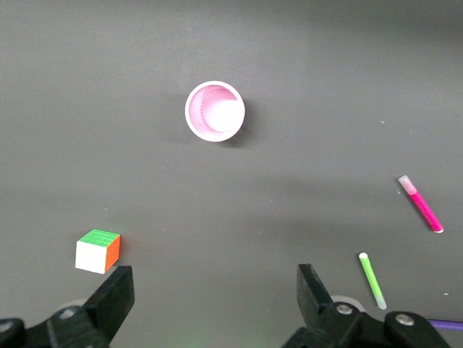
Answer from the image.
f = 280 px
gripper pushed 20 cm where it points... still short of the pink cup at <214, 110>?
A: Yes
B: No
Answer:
A
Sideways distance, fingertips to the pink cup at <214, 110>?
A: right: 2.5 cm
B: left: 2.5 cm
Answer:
B
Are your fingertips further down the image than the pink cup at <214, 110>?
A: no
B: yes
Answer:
B
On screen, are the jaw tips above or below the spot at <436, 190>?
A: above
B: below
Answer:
B
